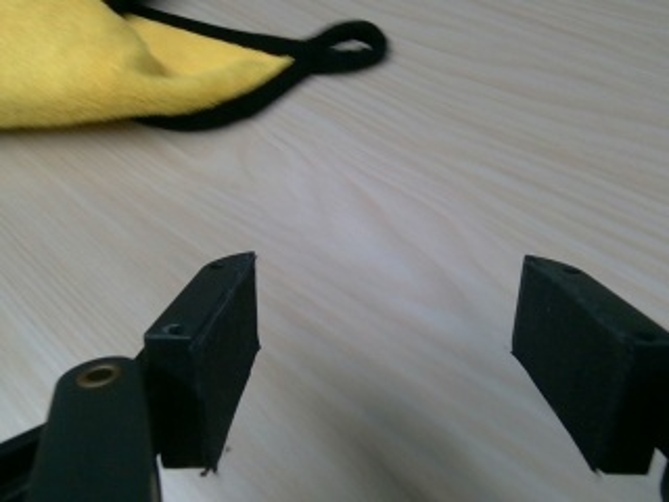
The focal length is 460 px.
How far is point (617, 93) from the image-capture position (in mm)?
202

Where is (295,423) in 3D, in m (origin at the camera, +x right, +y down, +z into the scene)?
(-0.011, 0.051, 0.134)

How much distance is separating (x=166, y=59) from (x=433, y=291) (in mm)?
181

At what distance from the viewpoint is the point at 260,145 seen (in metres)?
0.20

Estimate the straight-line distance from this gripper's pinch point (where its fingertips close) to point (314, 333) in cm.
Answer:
4.5

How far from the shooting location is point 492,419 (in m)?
0.13

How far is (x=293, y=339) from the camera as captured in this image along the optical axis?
148 millimetres

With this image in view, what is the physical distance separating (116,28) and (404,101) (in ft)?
0.46

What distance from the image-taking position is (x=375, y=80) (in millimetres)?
216

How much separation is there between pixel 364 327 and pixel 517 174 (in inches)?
3.52

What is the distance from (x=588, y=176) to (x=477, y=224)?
2.04 inches

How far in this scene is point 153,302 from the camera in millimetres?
158

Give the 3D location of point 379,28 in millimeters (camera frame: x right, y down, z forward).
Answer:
(24, -118, 239)

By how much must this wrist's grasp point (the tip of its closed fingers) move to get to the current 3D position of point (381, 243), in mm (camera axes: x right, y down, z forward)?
(6, -9, 54)

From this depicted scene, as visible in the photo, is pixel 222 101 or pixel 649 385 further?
pixel 222 101

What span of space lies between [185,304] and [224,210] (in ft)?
0.35

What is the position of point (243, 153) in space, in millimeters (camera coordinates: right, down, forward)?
(-39, -41, 194)

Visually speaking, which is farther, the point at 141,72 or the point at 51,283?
the point at 141,72

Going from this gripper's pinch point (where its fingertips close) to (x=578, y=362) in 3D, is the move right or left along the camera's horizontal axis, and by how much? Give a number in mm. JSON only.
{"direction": "right", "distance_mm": 30}

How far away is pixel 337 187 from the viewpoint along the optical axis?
18.1cm

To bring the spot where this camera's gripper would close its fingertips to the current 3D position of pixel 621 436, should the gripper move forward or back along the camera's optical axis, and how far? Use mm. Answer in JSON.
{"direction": "back", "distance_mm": 45}

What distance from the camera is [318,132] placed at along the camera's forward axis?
0.20 m

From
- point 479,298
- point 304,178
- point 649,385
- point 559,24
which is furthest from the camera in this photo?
point 559,24

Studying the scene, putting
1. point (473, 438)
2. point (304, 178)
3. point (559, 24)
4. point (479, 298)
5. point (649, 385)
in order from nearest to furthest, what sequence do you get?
point (649, 385) → point (473, 438) → point (479, 298) → point (304, 178) → point (559, 24)

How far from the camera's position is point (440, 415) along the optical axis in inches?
5.22

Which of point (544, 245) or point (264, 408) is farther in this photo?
point (544, 245)

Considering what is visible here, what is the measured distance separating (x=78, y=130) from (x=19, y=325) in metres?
0.10
